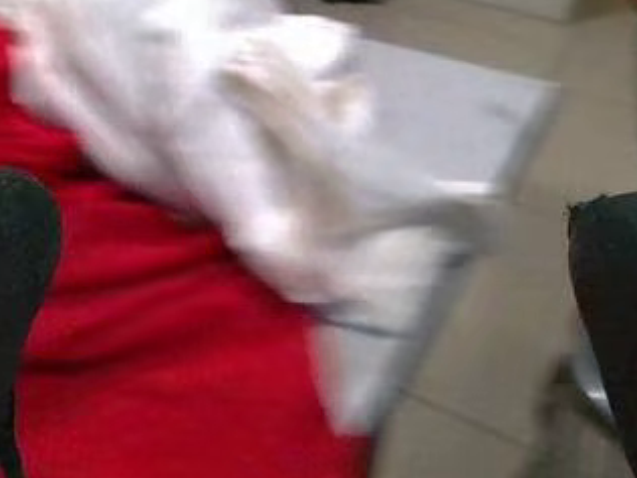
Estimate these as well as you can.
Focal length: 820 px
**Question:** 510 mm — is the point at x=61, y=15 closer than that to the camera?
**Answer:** Yes.

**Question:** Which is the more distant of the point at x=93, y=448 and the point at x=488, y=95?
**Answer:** point at x=488, y=95

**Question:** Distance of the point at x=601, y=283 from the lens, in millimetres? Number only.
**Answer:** 97

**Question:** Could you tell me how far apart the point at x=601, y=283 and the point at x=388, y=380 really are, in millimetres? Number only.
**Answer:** 174

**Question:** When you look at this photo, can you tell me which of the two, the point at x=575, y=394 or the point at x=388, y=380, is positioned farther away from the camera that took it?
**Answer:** point at x=575, y=394

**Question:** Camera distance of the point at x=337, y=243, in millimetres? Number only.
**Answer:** 268

